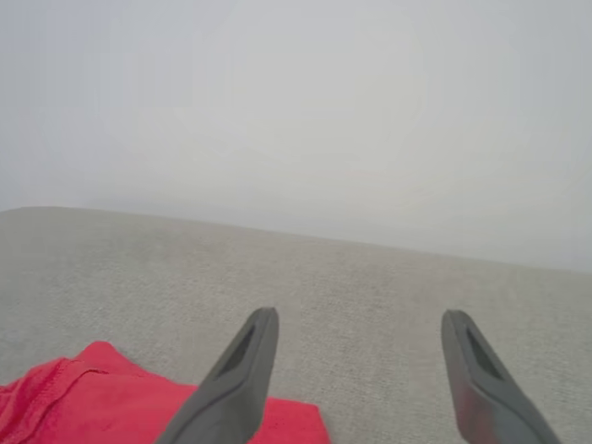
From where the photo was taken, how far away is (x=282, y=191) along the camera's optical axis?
66.4 cm

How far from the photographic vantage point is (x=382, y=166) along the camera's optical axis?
576 mm

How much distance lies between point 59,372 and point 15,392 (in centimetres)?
2.4

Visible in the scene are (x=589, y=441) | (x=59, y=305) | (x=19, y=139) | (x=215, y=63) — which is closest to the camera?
(x=589, y=441)

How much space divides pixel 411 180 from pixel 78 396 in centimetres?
45.1

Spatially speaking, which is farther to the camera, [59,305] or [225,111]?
[225,111]

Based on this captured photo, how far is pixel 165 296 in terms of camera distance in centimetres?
41.5

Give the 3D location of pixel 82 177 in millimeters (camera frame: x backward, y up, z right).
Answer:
(-831, 80, -388)

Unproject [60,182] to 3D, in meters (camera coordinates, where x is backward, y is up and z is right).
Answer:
(-0.861, 0.073, -0.443)

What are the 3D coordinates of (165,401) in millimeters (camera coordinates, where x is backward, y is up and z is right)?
(-261, -110, -79)

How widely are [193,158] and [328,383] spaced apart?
50.1cm

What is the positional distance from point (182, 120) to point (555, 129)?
523mm

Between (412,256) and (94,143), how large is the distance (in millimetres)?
604

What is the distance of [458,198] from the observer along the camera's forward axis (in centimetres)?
55.1

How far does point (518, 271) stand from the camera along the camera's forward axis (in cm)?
38.7

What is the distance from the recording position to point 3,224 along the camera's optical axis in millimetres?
646

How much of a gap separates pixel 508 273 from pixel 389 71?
0.284 metres

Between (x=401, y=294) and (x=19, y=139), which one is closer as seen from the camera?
(x=401, y=294)

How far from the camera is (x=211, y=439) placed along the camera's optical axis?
71 millimetres

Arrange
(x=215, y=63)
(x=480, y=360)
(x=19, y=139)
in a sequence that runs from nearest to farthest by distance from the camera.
(x=480, y=360) < (x=215, y=63) < (x=19, y=139)

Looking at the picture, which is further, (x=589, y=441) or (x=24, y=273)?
(x=24, y=273)

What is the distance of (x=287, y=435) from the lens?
235 mm

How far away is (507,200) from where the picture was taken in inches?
20.60
